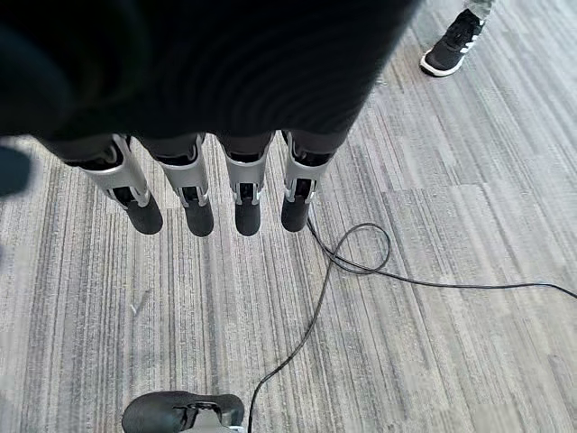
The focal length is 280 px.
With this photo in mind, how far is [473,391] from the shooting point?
0.54m

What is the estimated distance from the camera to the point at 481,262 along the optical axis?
638mm

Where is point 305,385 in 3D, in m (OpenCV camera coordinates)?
(0.056, 0.277, 0.510)

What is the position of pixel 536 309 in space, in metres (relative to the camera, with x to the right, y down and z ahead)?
(0.565, 0.169, 0.605)

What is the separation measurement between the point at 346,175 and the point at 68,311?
2.061 feet

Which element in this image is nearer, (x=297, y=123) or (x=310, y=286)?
(x=297, y=123)

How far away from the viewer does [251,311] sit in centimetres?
54.0

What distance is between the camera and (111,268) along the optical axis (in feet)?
1.75

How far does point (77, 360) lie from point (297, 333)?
377mm

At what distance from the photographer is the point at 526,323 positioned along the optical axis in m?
0.59

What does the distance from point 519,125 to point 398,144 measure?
389mm

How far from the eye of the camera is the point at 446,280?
0.61 m

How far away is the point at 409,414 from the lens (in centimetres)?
51.4

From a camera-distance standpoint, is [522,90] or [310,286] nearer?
[310,286]

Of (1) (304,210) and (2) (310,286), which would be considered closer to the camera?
(1) (304,210)

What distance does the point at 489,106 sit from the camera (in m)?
0.80

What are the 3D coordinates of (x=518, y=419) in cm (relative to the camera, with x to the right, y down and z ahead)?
(45.8, 35.2, 52.2)

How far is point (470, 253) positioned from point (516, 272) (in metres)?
0.11

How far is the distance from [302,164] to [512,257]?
773 mm

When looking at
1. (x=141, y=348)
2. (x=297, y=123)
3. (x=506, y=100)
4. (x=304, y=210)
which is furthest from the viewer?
(x=506, y=100)

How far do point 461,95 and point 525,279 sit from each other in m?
0.52

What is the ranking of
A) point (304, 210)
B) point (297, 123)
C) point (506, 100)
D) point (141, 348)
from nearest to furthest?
point (297, 123), point (304, 210), point (141, 348), point (506, 100)

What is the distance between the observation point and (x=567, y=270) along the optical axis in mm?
653
